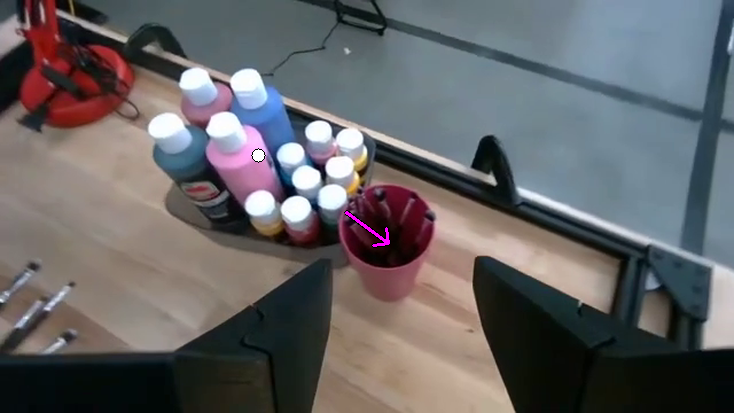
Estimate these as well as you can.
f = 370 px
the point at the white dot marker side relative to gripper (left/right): left
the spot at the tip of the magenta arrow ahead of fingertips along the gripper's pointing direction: 22.3 centimeters
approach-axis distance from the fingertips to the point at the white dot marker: 22.8 centimeters
